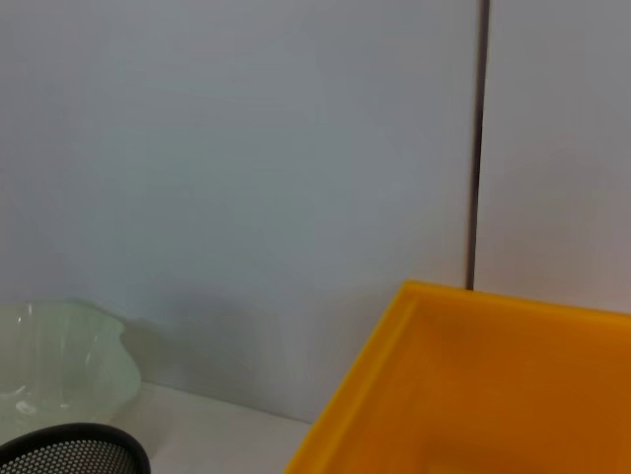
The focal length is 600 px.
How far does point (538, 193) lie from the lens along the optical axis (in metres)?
0.29

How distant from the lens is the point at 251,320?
0.39m

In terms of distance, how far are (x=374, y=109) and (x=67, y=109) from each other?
201 millimetres

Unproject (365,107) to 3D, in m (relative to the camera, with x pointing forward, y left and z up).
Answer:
(0.298, -0.021, 0.066)

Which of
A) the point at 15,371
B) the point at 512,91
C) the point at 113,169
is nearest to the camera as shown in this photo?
the point at 512,91

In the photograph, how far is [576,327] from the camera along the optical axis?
0.28 meters

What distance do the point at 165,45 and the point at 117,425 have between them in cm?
25.8

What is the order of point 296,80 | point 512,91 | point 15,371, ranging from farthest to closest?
point 15,371 > point 296,80 > point 512,91

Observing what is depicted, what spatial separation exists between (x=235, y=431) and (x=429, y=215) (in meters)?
0.21

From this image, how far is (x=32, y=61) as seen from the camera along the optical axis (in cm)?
37.1

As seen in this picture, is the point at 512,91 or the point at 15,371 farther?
the point at 15,371

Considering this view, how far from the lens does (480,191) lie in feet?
0.97

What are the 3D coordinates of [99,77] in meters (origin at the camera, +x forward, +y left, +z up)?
(0.355, 0.131, 0.095)

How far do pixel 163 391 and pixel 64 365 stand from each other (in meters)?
0.07

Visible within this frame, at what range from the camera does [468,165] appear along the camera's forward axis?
0.29 meters

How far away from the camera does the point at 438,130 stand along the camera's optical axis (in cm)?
28.9

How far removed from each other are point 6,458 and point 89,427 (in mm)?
35

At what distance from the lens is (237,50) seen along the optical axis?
31.1 cm

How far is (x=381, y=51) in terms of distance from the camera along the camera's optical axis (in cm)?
28.3

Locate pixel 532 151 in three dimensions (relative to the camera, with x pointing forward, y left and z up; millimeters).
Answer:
(279, -98, 40)

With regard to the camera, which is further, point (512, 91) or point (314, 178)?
point (314, 178)

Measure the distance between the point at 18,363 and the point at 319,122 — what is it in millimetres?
303

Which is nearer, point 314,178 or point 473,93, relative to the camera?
point 473,93
